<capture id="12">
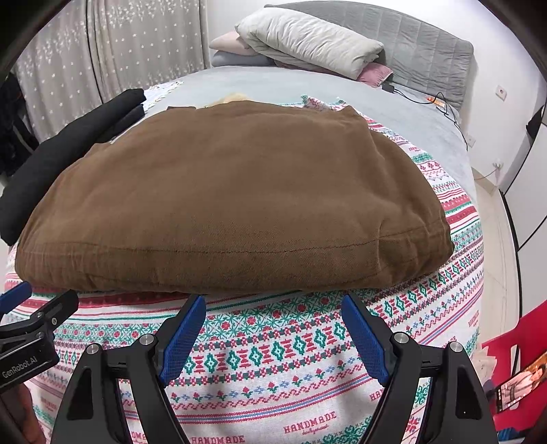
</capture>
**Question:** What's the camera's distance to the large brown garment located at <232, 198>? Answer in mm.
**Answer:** 148

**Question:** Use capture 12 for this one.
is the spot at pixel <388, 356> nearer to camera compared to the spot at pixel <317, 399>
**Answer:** Yes.

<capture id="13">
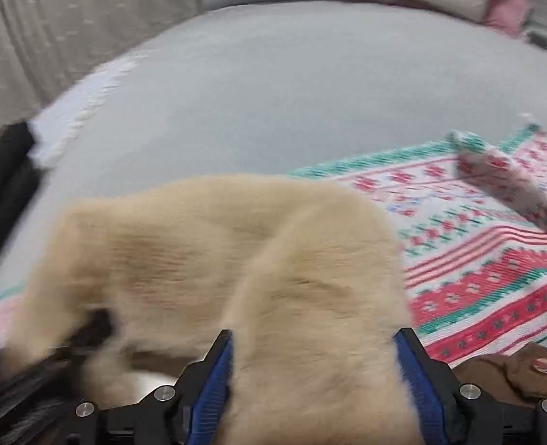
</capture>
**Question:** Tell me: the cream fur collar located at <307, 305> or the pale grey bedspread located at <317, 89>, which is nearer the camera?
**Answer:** cream fur collar

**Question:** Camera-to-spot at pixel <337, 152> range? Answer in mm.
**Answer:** 216

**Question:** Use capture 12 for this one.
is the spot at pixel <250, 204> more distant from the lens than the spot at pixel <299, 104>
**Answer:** No.

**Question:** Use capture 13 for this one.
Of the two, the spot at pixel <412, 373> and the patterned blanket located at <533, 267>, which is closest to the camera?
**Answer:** spot at pixel <412, 373>

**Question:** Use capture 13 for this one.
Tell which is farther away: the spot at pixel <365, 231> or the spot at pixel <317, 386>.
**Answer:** spot at pixel <365, 231>

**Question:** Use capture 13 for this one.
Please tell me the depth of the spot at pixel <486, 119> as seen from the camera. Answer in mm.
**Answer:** 220

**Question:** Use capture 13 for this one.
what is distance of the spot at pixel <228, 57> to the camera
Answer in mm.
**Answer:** 446

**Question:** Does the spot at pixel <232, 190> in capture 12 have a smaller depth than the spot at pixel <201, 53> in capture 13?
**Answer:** Yes.

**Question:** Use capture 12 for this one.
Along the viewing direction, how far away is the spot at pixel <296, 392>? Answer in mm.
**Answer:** 123

